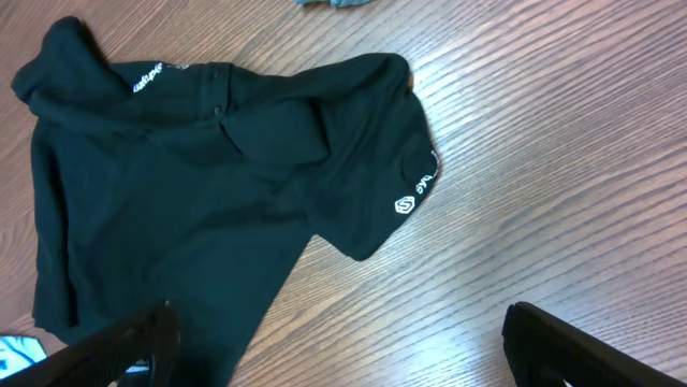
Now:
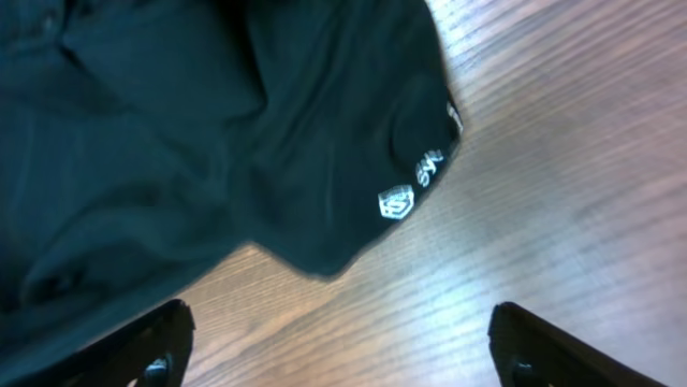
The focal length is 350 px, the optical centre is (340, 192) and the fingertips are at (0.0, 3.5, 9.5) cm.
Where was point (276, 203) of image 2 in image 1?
[330, 212]
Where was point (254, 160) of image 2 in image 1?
[320, 185]
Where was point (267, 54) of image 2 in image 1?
[333, 127]
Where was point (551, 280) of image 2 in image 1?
[491, 267]
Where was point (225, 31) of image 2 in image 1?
[313, 116]
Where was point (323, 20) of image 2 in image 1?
[364, 108]
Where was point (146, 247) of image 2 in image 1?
[237, 245]
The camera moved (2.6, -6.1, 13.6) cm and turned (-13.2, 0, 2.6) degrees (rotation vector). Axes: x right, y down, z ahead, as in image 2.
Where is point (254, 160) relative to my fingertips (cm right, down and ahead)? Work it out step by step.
Same point in image 1: (320, 185)
Lens distortion: small
With the camera's turn undone = (320, 185) rotated by (13.2, 0, -2.6) degrees = (317, 103)
Shift in x = 317 − 254 = 63 px
Pixels from centre = 317 − 340 = -23 px
Depth = (focal length × move right − pixels from centre × move ahead) / shift = (350 × 2.6 − (-23) × 13.6) / 63 = (910 − (-312.8)) / 63 = 1222.8 / 63 = 19.4 cm
Right of the camera = (x − centre x) × depth / focal length = (254 − 340) × 19.4 / 350 = -4.8 cm
Down from the camera = (y − centre y) × depth / focal length = (160 − 192) × 19.4 / 350 = -1.8 cm
From the fingertips = (right, down, depth) − fingertips = (-4.8, -1.8, 19.4) − (0.0, 3.5, 9.5) = (-4.8, -5.3, 9.9) cm
Between the fingers? no
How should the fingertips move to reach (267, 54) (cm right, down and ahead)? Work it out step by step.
Same point in image 1: (333, 127)
Lens distortion: small
With the camera's turn undone = (333, 127) rotated by (13.2, 0, -2.6) degrees = (327, 39)
Shift in x = 327 − 267 = 60 px
Pixels from centre = 327 − 340 = -13 px
Depth = (focal length × move right − pixels from centre × move ahead) / shift = (350 × 2.6 − (-13) × 13.6) / 60 = (910 − (-176.8)) / 60 = 1086.8 / 60 = 18.1 cm
Right of the camera = (x − centre x) × depth / focal length = (267 − 340) × 18.1 / 350 = -3.8 cm
Down from the camera = (y − centre y) × depth / focal length = (54 − 192) × 18.1 / 350 = -7.1 cm
From the fingertips = (right, down, depth) − fingertips = (-3.8, -7.1, 18.1) − (0.0, 3.5, 9.5) = (-3.8, -10.6, 8.6) cm
Between the fingers? no
